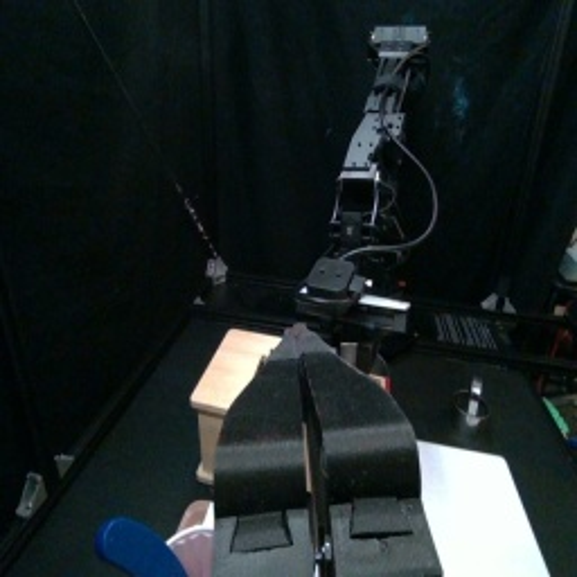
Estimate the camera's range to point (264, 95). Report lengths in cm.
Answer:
Close to 92.1 centimetres.
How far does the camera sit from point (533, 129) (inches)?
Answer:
I'd say 32.5 inches.
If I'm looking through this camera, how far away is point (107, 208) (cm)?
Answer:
It's about 58.4 centimetres away.
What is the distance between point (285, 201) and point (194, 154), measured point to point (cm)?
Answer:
That's roughly 26.3 centimetres.
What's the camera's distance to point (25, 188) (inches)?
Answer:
I'd estimate 17.4 inches.
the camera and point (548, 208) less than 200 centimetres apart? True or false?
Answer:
true
